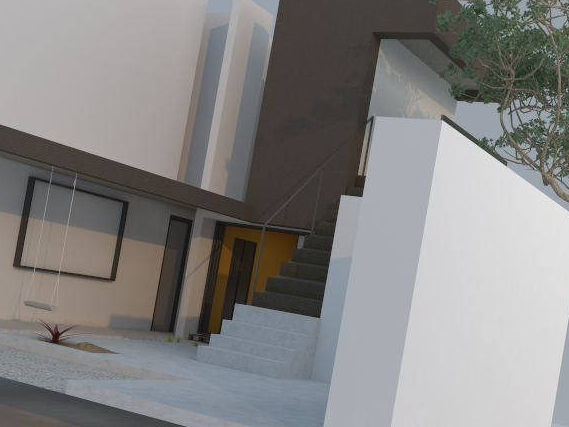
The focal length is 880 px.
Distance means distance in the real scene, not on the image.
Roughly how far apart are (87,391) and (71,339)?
378 centimetres

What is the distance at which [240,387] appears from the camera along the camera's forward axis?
842 cm

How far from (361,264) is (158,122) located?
31.4 feet

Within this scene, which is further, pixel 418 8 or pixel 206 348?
pixel 418 8

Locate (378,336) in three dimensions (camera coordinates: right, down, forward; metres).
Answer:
(0.62, 0.81, 5.73)

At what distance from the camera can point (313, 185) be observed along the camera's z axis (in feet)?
44.1

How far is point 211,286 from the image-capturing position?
49.5 ft

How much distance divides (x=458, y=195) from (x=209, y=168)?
9.13m

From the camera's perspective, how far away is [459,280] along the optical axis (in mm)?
6324

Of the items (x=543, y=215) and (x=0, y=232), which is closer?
(x=543, y=215)

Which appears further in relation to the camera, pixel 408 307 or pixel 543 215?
pixel 543 215

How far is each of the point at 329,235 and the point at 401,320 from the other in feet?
21.8

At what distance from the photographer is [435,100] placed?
1556cm

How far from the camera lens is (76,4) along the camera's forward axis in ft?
43.4

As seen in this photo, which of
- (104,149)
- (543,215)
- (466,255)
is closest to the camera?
(466,255)

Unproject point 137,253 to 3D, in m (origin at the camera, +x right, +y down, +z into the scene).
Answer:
(-2.41, 0.67, 14.76)

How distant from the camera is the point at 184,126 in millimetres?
15479

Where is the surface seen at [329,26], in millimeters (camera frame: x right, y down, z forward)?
(701, -2843, 13754)

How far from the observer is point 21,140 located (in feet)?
33.2

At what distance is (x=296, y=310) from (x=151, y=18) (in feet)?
19.8

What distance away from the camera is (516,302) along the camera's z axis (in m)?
7.55

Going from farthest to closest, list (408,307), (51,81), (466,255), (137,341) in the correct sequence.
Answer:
(51,81)
(137,341)
(466,255)
(408,307)

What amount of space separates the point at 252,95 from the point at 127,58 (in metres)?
2.40
